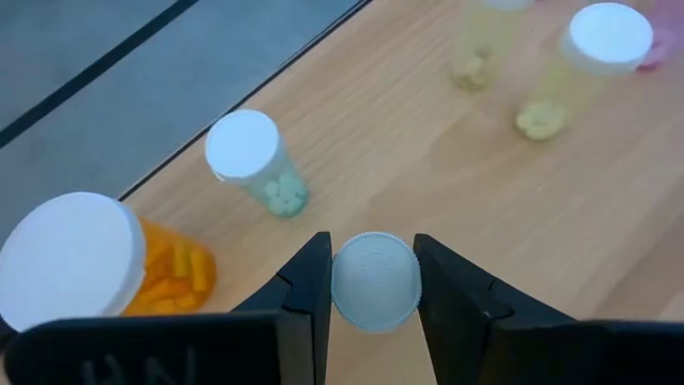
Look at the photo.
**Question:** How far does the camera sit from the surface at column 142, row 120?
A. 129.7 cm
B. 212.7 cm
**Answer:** A

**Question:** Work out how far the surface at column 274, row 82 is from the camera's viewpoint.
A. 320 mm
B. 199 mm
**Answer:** B

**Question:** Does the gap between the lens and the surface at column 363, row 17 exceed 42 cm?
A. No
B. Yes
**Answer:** A

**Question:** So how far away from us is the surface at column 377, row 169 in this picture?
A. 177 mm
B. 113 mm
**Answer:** A

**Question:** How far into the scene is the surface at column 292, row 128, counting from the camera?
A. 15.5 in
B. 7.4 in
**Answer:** B

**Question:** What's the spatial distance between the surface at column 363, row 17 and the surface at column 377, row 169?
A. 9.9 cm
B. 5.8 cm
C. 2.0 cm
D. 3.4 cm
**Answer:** A

